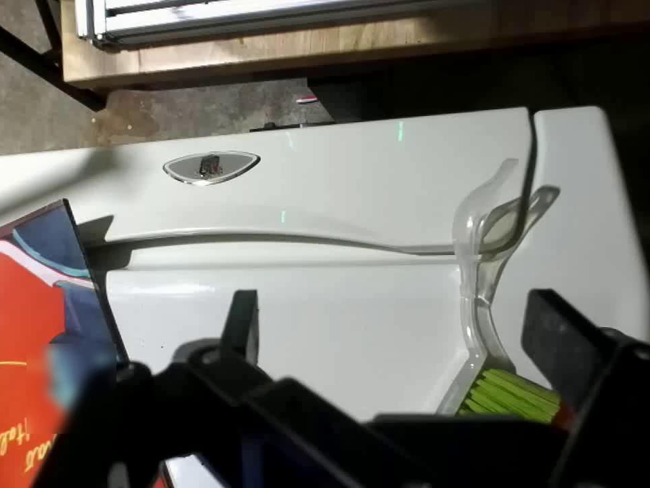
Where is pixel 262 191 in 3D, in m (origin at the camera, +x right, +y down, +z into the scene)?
(-0.055, -0.046, 0.432)

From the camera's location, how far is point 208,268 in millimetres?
409

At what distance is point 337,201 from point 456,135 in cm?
11.5

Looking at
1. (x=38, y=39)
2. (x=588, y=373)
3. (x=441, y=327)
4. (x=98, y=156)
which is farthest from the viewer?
(x=38, y=39)

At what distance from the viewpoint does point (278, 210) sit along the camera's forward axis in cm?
41.6

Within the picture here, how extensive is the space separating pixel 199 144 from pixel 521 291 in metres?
0.313

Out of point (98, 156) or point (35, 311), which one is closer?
point (35, 311)

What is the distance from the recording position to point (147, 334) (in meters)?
0.413

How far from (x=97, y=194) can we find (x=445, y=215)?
12.77 inches

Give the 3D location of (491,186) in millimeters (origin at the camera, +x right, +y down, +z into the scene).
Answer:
(127, -44, 387)

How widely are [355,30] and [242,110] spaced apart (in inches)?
34.23

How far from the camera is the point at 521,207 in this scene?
1.252 feet

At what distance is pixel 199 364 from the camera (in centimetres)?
11.1

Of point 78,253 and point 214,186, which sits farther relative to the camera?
point 214,186

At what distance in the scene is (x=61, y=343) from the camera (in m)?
0.416

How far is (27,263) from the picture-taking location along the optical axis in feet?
1.374

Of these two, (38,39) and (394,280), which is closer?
(394,280)

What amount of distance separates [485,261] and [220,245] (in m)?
0.214

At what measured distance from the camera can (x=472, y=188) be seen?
396mm

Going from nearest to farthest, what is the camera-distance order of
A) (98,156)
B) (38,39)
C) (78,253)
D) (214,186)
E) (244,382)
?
(244,382) < (78,253) < (214,186) < (98,156) < (38,39)

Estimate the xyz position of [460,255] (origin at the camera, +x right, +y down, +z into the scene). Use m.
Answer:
(0.098, 0.009, 0.366)

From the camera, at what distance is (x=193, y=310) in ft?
1.331

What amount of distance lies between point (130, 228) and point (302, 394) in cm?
38.4
